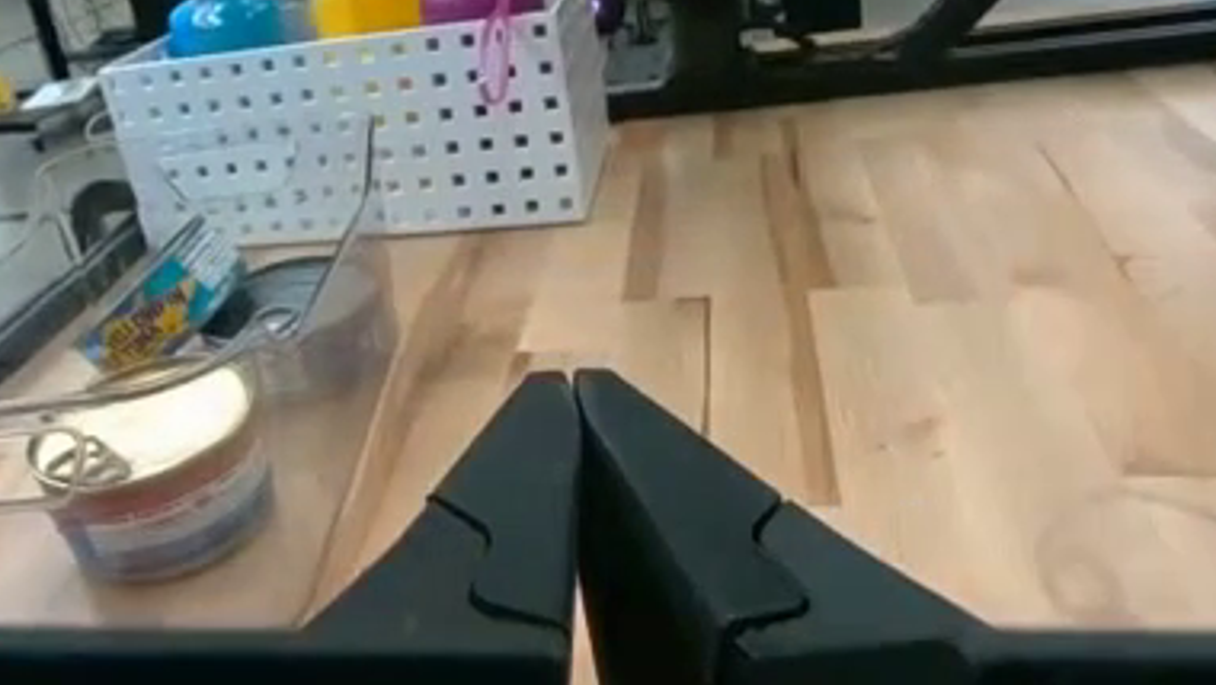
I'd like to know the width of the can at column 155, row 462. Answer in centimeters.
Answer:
roughly 7.2 centimeters
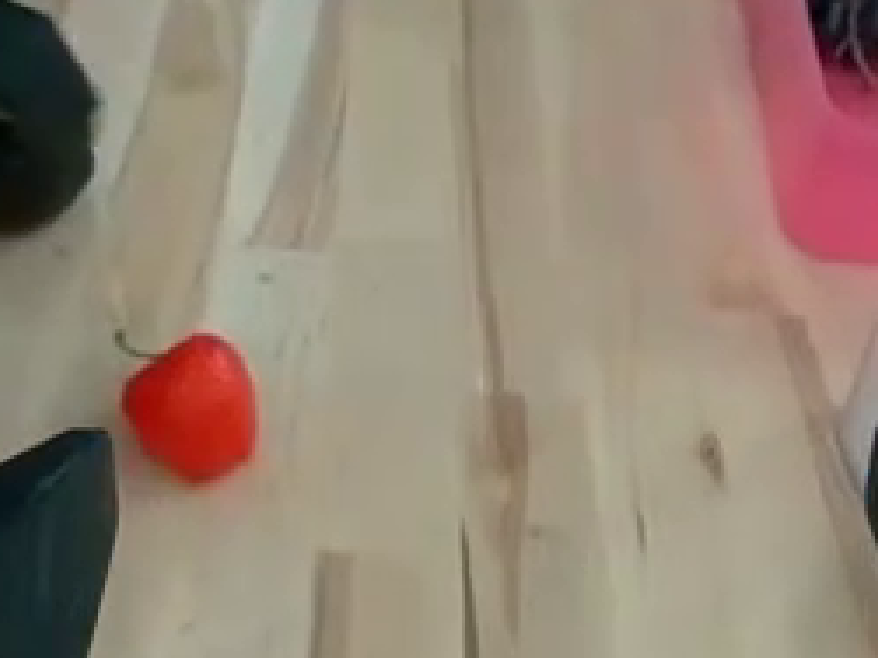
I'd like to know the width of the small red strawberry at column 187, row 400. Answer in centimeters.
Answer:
roughly 3.7 centimeters
